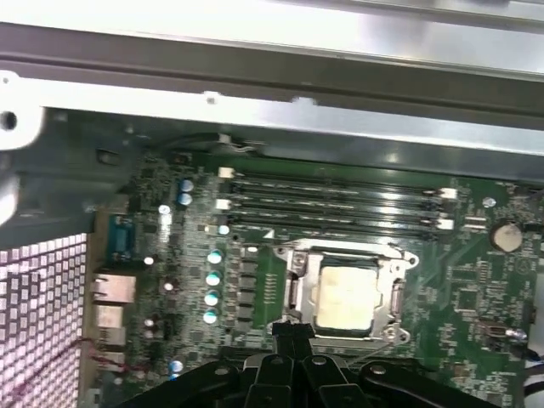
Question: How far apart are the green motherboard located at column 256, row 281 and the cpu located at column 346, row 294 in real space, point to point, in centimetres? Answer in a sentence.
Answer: The green motherboard located at column 256, row 281 and the cpu located at column 346, row 294 sit about 6.3 centimetres from each other.

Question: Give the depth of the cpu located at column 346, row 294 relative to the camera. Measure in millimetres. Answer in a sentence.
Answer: The cpu located at column 346, row 294 lies at roughly 233 millimetres from the camera.

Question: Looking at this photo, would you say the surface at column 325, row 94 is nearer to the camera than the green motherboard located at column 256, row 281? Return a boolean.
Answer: True

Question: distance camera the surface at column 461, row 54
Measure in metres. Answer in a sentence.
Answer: The surface at column 461, row 54 appears at a camera distance of 0.256 metres.

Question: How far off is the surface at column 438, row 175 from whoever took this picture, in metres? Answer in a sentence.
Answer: The surface at column 438, row 175 lies at roughly 0.238 metres from the camera.

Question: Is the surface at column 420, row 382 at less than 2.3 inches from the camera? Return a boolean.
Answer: False

